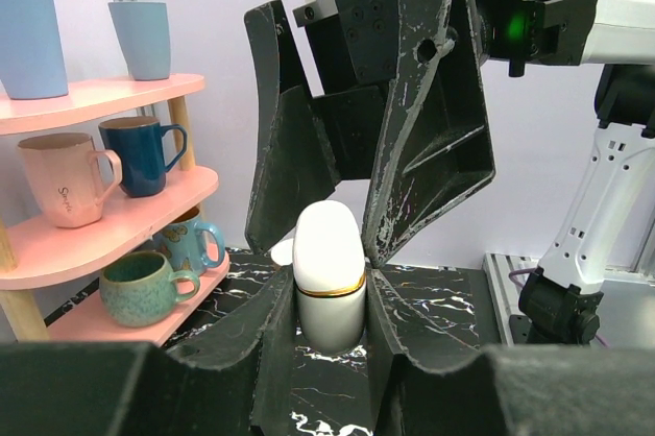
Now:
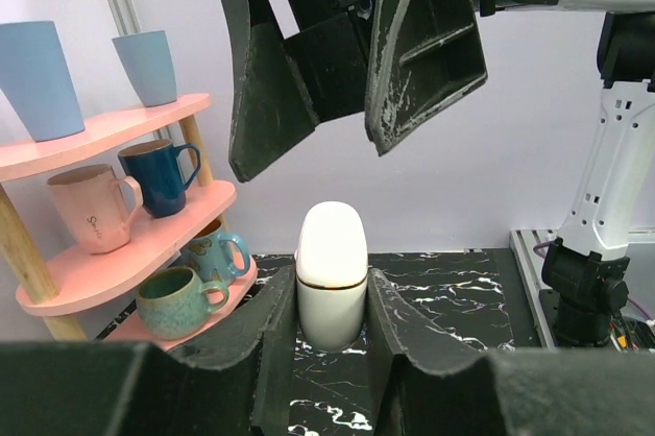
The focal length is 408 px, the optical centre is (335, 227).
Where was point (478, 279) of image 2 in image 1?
[451, 297]
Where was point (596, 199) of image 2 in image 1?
[580, 234]
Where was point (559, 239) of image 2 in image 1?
[540, 269]
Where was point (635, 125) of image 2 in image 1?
[626, 167]
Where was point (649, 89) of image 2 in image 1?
[643, 134]
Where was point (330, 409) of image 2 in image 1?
[294, 415]
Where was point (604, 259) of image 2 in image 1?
[582, 292]
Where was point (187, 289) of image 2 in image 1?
[156, 276]
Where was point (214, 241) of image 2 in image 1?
[190, 229]
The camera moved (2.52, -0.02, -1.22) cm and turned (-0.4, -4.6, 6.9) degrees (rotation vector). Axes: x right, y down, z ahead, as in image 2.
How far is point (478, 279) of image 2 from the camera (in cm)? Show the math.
Match in image 1: (451, 297)
Lens distortion: small
Corrected for the turn = (451, 297) rotated by (0.4, 4.6, -6.9) degrees = (495, 279)
Disparity in x = 495 - 478 = 17 px
Pixels from centre = 495 - 335 = 160 px
Depth = (focal length * move right - pixels from centre * move ahead) / disparity = (408 * 2.52 - 160 * (-1.22)) / 17 = (1028.16 - (-195.2)) / 17 = 1223.36 / 17 = 72.0 cm
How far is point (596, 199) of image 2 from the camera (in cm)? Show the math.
Match in image 1: (580, 234)
Lens distortion: small
Corrected for the turn = (580, 234) rotated by (0.4, 4.6, -6.9) degrees = (626, 198)
Disparity in x = 626 - 596 = 30 px
Pixels from centre = 626 - 335 = 291 px
Depth = (focal length * move right - pixels from centre * move ahead) / disparity = (408 * 2.52 - 291 * (-1.22)) / 30 = (1028.16 - (-355.02)) / 30 = 1383.18 / 30 = 46.1 cm
